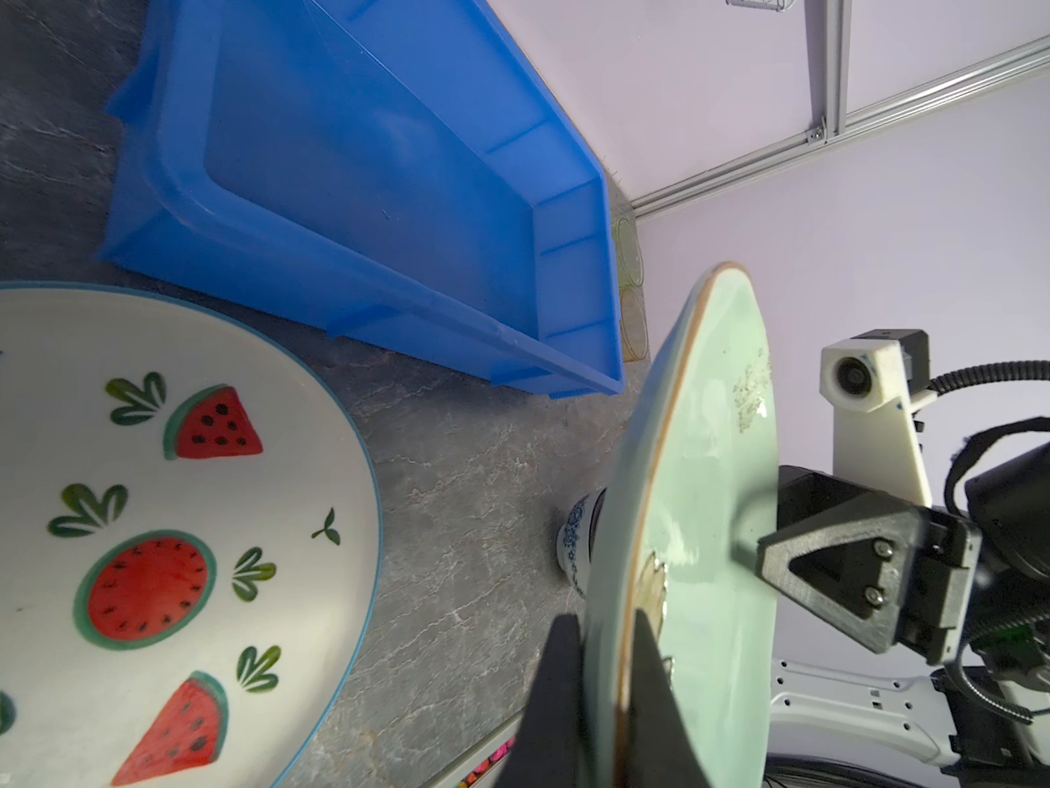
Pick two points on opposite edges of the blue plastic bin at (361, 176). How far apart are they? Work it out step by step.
Physical size ≈ 39.0 cm
Opposite edges: (113, 198), (607, 198)
Apparent size = 607 - 113 = 494 px
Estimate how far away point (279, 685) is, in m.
0.210
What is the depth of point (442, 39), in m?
0.338
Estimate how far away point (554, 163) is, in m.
0.473
